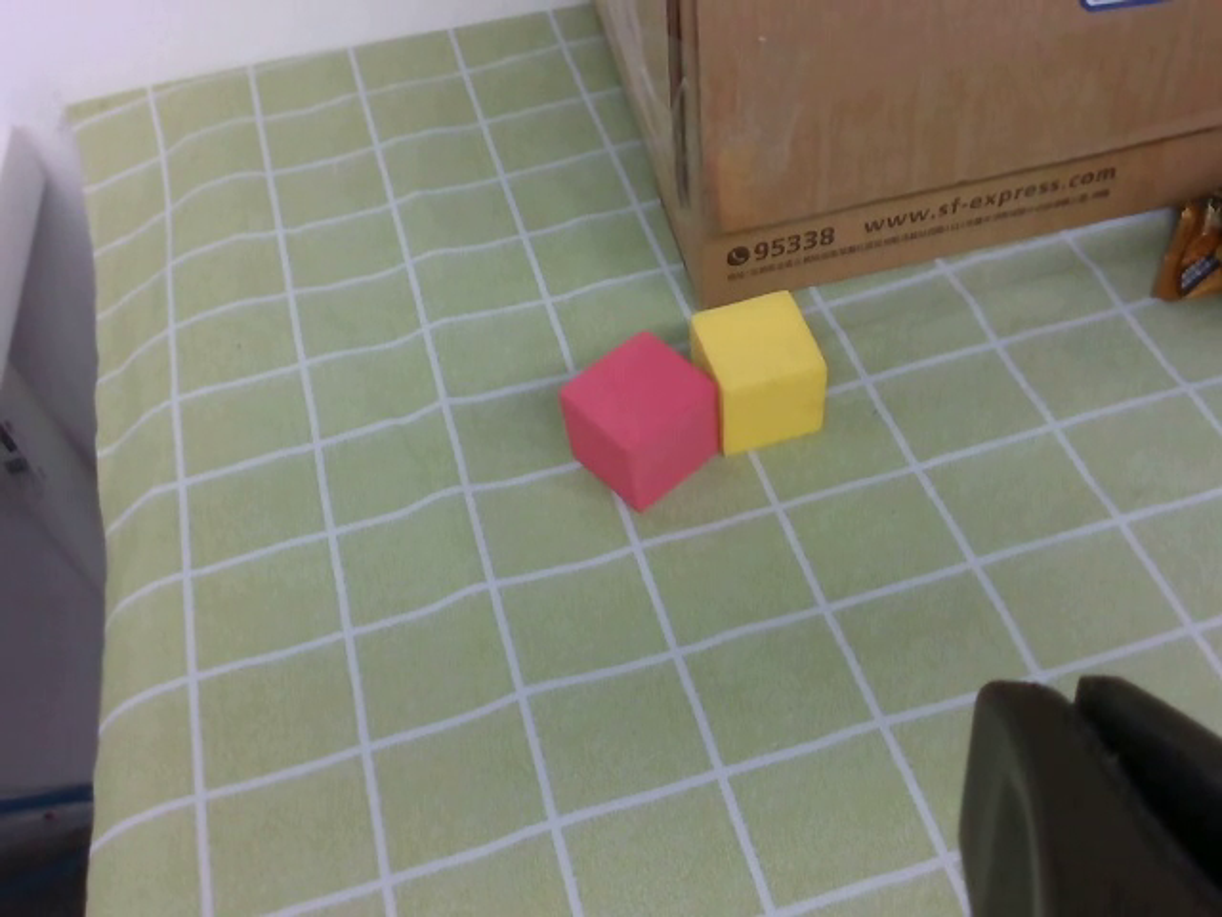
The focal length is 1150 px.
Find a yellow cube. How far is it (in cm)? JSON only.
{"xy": [760, 365], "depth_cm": 39.0}
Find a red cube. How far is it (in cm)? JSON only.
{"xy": [642, 415], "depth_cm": 38.2}
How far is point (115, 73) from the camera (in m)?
0.587
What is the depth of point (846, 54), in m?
0.372
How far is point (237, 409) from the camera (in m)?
0.451
